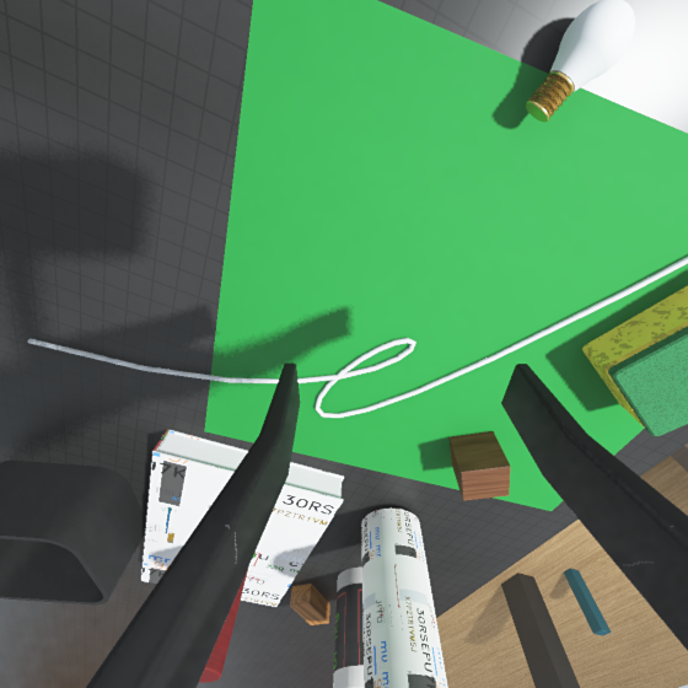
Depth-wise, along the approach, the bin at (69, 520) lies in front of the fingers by 3.8 centimetres.
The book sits 21.4 centimetres from the gripper's fingertips.
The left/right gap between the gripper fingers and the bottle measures 1.6 centimetres left.
